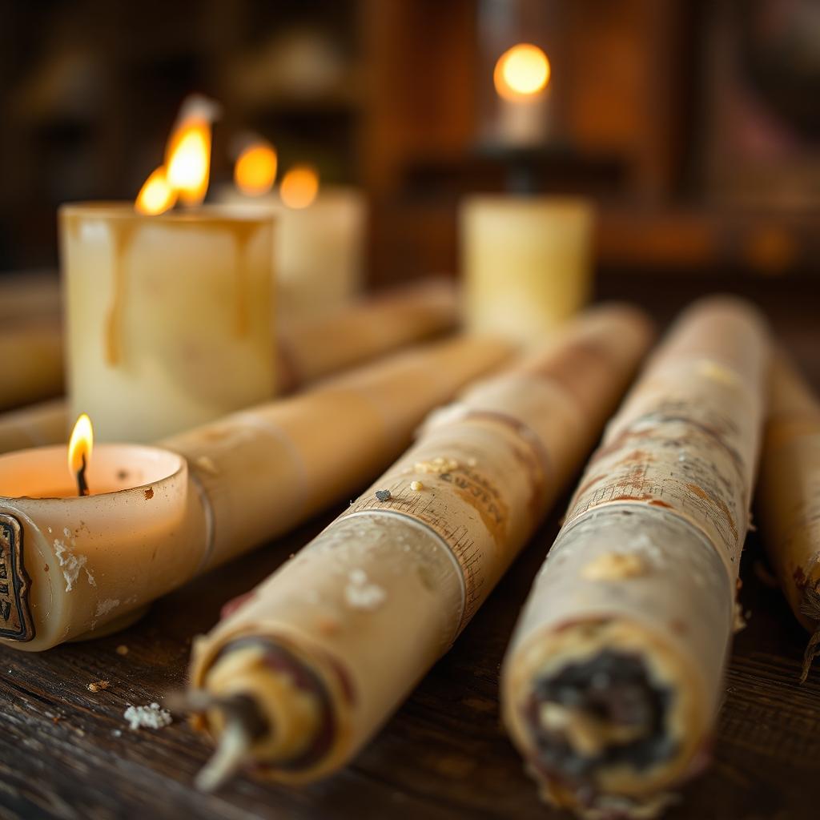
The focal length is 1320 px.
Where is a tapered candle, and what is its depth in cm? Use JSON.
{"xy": [404, 560], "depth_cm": 30.6}
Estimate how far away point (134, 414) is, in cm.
42.9
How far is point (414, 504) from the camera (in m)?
0.33
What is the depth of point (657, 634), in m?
0.27
